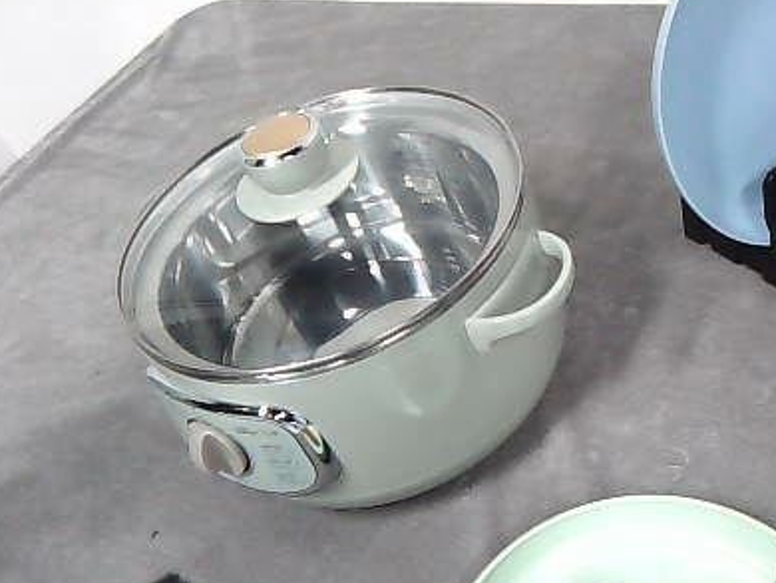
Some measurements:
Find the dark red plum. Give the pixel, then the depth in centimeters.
I can't spot any dark red plum.
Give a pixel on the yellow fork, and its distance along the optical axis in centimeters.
I don't see the yellow fork anywhere in the frame.
